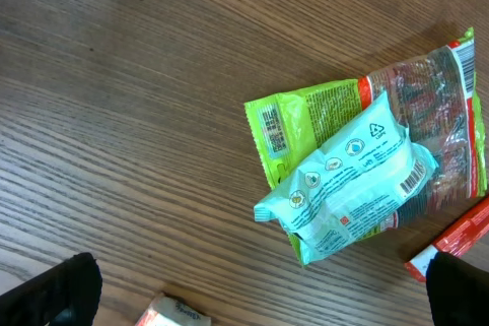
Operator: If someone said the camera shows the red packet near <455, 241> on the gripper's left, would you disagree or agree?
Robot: disagree
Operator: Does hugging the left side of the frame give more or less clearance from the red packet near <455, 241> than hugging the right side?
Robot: more
